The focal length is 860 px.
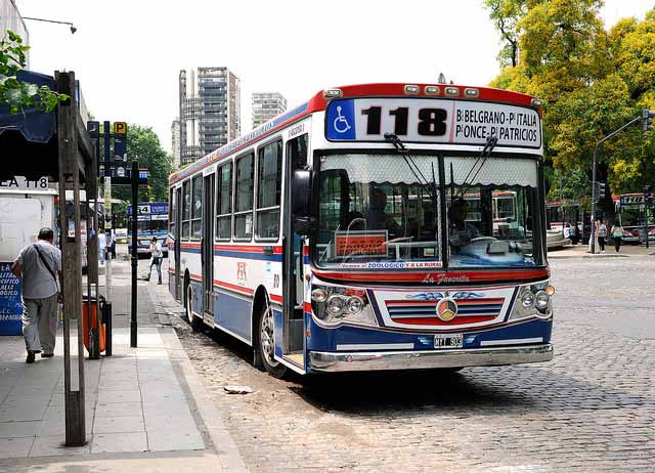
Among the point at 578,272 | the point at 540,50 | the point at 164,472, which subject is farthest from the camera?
the point at 540,50

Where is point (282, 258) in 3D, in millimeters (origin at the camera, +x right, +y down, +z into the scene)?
(-473, 234, 9164)

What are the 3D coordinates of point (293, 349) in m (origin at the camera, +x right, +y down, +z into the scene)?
(-0.36, 1.20, 9.18)

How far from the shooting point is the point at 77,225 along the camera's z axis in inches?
263

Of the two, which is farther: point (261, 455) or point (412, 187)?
point (412, 187)

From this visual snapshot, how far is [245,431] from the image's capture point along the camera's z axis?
7641 mm

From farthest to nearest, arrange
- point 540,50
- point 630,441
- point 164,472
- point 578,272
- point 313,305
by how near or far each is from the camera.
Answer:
point 540,50 > point 578,272 > point 313,305 > point 630,441 > point 164,472

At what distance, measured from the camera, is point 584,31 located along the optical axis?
46.5 metres

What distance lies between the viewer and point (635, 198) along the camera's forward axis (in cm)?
5262

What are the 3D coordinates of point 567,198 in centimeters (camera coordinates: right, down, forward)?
(1845, -295, 6631)

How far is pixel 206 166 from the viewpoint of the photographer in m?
14.2

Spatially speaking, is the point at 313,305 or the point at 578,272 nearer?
the point at 313,305

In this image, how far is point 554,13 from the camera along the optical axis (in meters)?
45.5

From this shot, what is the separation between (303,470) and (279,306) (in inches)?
130

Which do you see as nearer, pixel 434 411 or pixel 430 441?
pixel 430 441

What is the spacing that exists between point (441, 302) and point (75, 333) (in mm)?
8497

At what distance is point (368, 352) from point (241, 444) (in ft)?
5.13

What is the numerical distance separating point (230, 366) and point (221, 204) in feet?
7.99

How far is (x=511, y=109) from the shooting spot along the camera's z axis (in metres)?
8.78

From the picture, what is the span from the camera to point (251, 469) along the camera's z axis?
6281 millimetres

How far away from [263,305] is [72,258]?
11.9 ft

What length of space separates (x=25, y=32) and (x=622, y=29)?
34120mm

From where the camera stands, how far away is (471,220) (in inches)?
331
